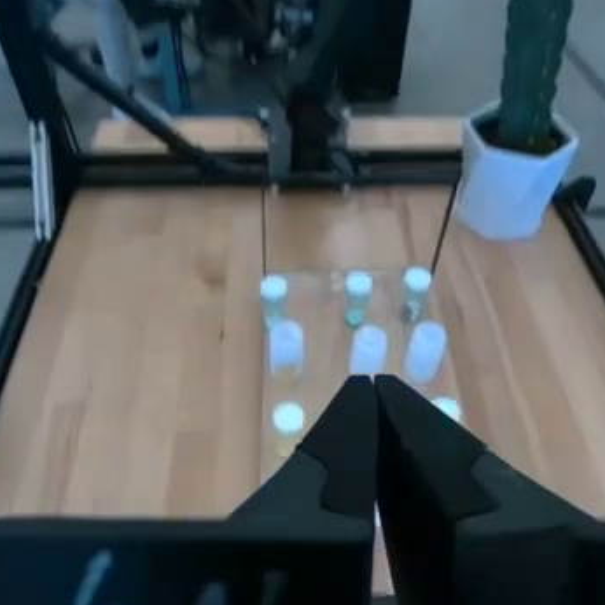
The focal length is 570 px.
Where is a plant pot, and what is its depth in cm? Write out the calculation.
Location: (513, 179)
Edges: (463, 163), (557, 185)
Size in pixels = sqrt((557 - 463)^2 + (185 - 163)^2) = 97 px
Physical size ≈ 12.4 cm
Distance from the camera = focal length * physical size / size in pixels = 570 * 12.4 / 97 = 72.9 cm
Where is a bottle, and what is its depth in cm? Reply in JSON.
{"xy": [357, 284], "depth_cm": 58.5}
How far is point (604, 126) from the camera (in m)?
2.75
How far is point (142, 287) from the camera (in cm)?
71.7
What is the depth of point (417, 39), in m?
3.09
